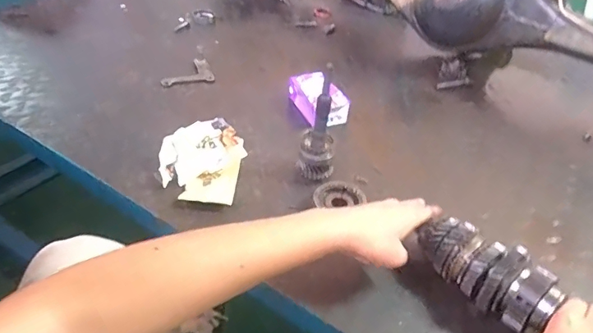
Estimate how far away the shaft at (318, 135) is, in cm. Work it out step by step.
Edges: (325, 74), (325, 179)
Physical size ~ 14.2 cm
Size in the image = 179 - 74 = 105 px
Focal length ~ 460 px
Distance from the camera = focal length * physical size / size in the image = 460 * 14.2 / 105 = 62.2 cm
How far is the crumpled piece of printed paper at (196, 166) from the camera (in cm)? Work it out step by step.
Edges: (158, 154), (247, 154)
Physical size ~ 12.3 cm
Size in the image = 247 - 158 = 89 px
Distance from the camera = focal length * physical size / size in the image = 460 * 12.3 / 89 = 63.6 cm
